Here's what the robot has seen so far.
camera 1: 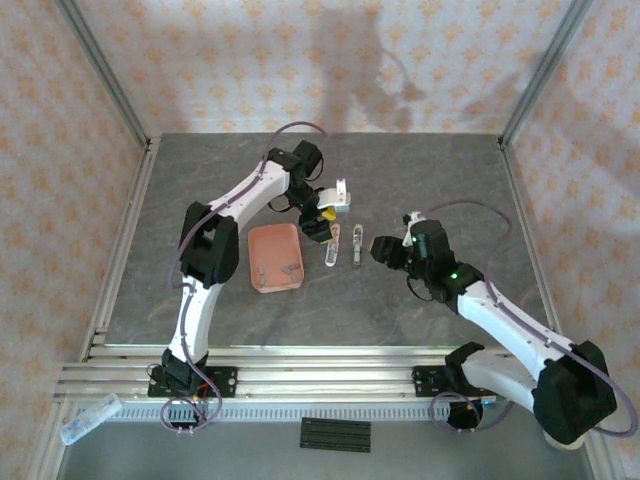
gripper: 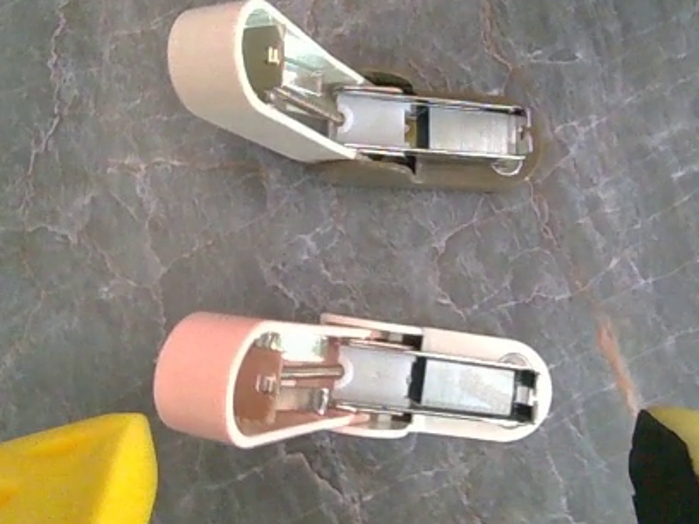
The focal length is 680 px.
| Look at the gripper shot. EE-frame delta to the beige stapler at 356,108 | left 9 millimetres, up 16 millimetres, forward 96 millimetres |
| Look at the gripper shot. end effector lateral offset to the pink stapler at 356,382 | left 8 millimetres |
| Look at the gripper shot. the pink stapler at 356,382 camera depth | 163 millimetres |
